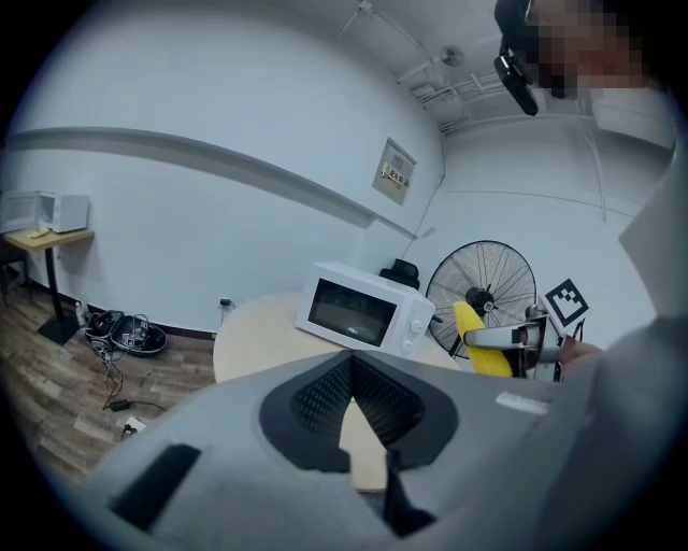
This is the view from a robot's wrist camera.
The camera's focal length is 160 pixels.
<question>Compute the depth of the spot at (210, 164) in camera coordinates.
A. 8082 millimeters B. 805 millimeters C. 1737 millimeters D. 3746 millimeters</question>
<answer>B</answer>
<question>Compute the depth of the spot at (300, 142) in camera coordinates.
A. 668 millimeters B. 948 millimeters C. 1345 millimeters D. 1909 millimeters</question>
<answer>B</answer>
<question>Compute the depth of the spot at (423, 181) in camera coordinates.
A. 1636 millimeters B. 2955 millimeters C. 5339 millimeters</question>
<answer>A</answer>
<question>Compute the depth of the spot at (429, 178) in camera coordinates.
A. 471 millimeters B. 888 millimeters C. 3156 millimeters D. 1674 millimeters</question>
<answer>D</answer>
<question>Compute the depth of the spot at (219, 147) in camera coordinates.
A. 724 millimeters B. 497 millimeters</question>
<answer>A</answer>
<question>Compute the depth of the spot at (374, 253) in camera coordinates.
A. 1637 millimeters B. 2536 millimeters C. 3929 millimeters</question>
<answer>A</answer>
